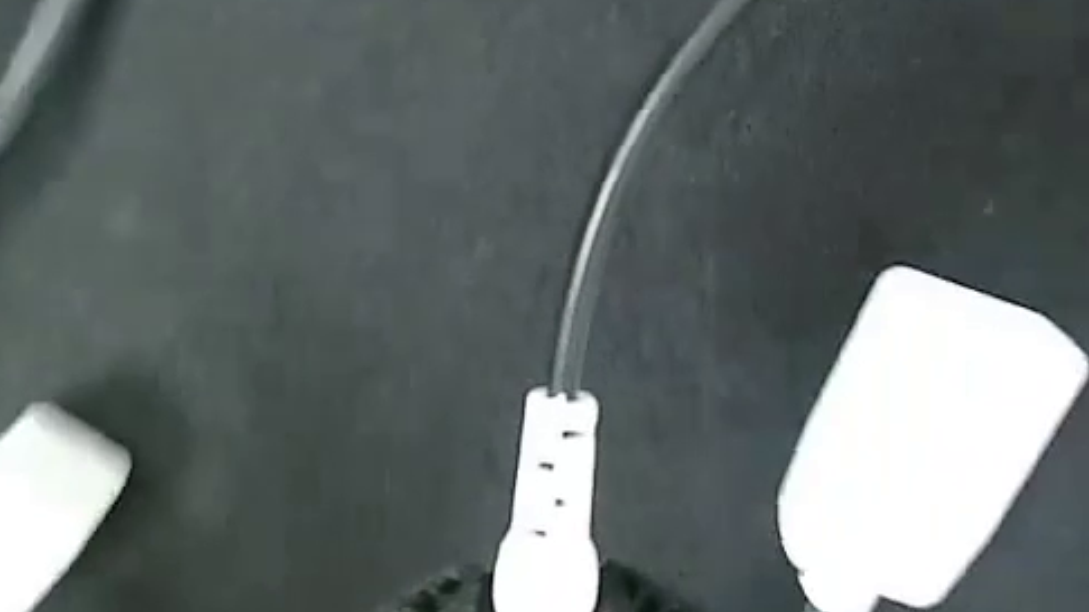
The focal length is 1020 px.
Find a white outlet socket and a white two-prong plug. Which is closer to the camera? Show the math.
White outlet socket: pixel (933, 442), depth ≈ 15.7 cm
White two-prong plug: pixel (550, 492), depth ≈ 13.3 cm
Depths: 13.3 < 15.7
Answer: white two-prong plug
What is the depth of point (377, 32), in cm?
16.0
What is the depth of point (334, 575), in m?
0.200
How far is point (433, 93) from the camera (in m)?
0.163
